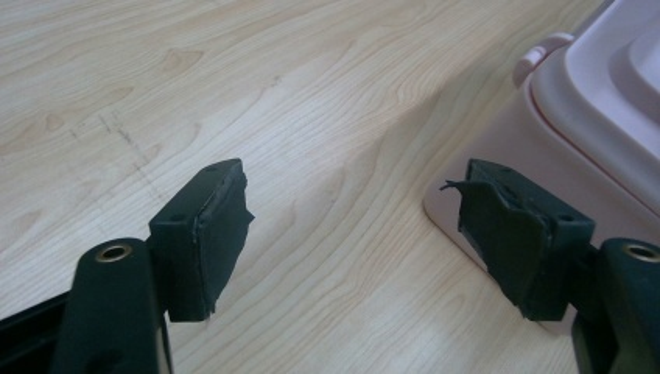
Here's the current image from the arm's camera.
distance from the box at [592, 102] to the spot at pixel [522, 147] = 3.4 cm
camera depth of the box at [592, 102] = 14.2 cm
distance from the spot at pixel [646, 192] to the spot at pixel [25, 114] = 36.5 cm
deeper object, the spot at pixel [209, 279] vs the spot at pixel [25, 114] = The spot at pixel [25, 114]
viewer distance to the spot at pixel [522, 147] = 16.8 cm
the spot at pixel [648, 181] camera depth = 13.9 cm
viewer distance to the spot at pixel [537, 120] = 15.5 cm
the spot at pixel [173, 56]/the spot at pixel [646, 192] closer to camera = The spot at pixel [646, 192]
